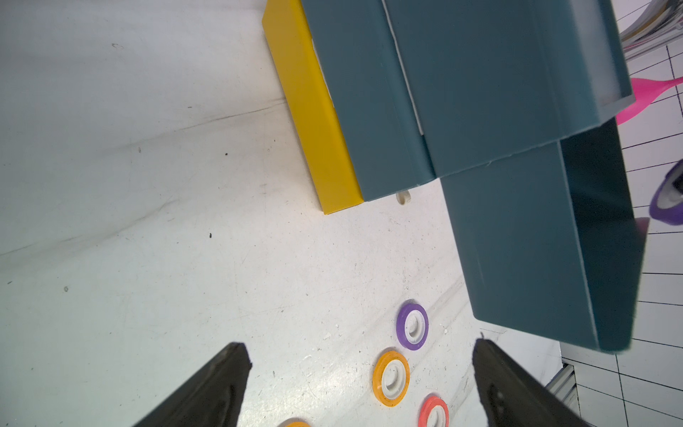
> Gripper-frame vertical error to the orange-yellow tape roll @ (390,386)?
0.227 metres down
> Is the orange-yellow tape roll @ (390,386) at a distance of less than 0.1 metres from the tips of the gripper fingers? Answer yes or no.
No
